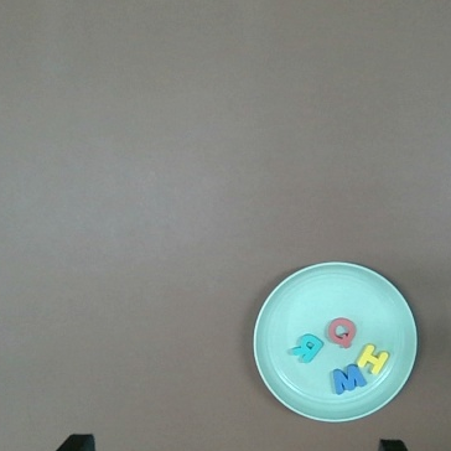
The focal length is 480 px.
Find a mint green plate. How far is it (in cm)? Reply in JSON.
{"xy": [320, 294], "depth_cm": 60.2}
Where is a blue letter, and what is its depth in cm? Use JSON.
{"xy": [347, 380], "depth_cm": 60.5}
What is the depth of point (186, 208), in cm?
60.2
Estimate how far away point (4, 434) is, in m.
0.644
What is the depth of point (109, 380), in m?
0.631
